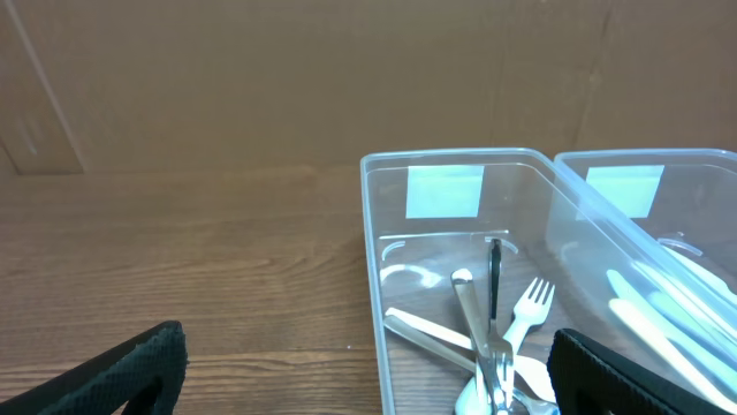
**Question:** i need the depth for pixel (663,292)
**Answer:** Approximately 25.8 centimetres.

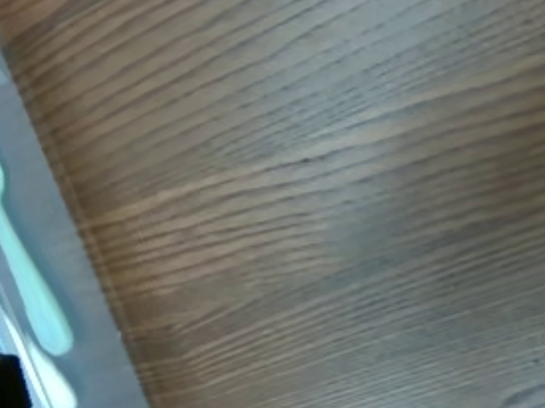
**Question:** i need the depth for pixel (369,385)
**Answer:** Approximately 35.7 centimetres.

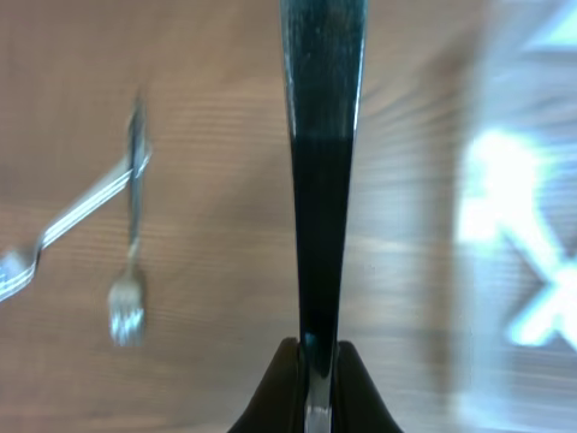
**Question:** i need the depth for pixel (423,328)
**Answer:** Approximately 30.2 centimetres.

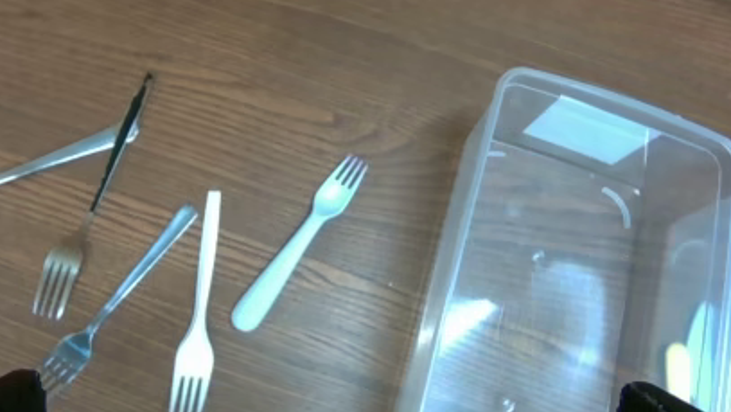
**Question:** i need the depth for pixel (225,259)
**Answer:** Approximately 44.0 centimetres.

